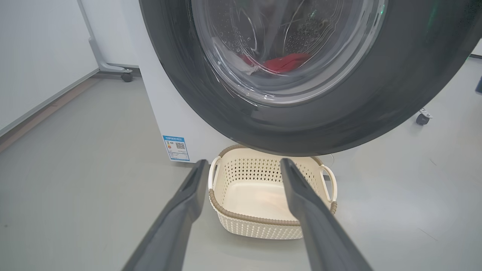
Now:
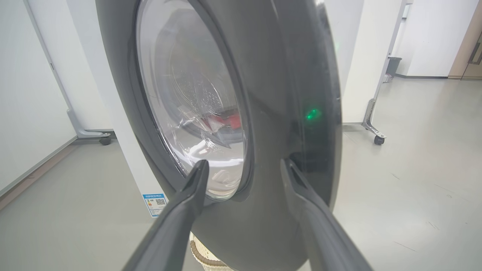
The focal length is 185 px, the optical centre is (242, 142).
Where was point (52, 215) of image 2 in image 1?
[74, 144]
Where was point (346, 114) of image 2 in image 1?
hidden
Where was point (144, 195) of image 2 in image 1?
[164, 136]
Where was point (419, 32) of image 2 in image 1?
out of view
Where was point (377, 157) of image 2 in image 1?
[417, 138]
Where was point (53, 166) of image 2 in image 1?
[75, 96]
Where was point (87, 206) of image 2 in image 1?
[108, 140]
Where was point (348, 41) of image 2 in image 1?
out of view
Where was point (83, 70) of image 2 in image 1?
out of view
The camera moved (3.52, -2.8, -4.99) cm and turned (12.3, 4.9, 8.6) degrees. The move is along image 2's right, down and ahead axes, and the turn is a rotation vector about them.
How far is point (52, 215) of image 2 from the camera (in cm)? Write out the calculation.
Same point in image 1: (74, 144)
Lens distortion: too large to triangulate
Depth ≈ 56.9 cm
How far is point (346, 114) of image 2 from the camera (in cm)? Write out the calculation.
Same point in image 1: hidden, so can't triangulate
Depth ≈ 111.0 cm
